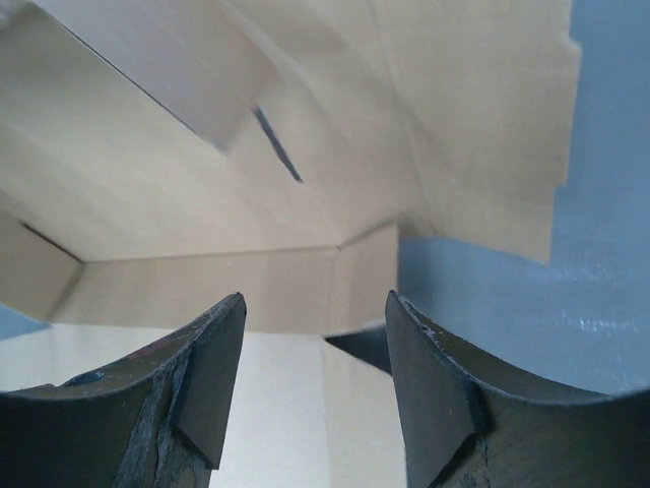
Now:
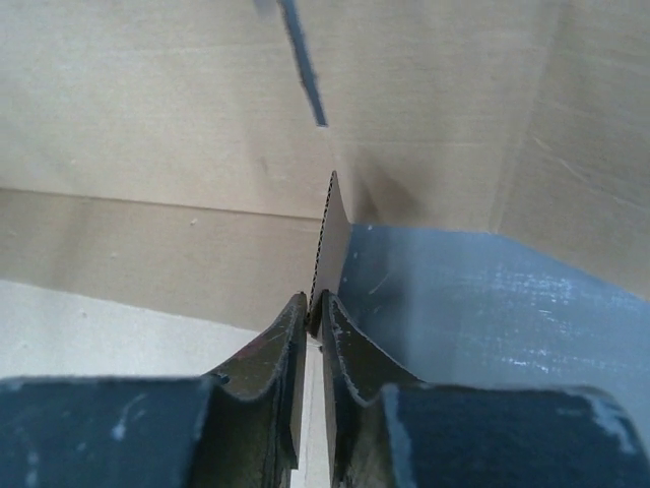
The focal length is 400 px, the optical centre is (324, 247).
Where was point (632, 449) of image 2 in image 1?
on the gripper
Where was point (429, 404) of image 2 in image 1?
on the gripper
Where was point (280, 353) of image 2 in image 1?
on the gripper
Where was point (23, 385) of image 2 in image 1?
on the gripper
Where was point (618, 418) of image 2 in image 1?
on the gripper
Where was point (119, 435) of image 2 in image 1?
on the gripper
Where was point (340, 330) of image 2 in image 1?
on the gripper
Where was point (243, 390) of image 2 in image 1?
on the gripper
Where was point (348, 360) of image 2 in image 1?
on the gripper
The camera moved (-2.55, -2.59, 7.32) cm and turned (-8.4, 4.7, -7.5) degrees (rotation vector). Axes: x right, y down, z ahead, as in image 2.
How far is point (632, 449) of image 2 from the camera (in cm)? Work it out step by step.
Match in image 1: it moves with the camera, so can't triangulate
Estimated depth ≈ 3.0 cm
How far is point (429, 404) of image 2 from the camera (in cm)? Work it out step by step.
Match in image 1: it moves with the camera, so can't triangulate
Estimated depth ≈ 3.2 cm
